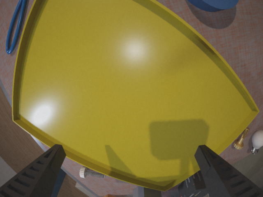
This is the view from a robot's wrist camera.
Which is further off, the tray at pixel (125,89) or the box at pixel (193,186)? box
Determine whether point (21,60) is located at a distance greater than 0.2m from the camera. Nope
What distance separates the cube at pixel (145,192) from the camera? [m] No need to be exact. 0.19
Which object, point (24,60) or the bolt at pixel (85,173), has more distance to the camera? bolt at pixel (85,173)
Point (135,172) — depth? [m] No need to be exact. 0.18
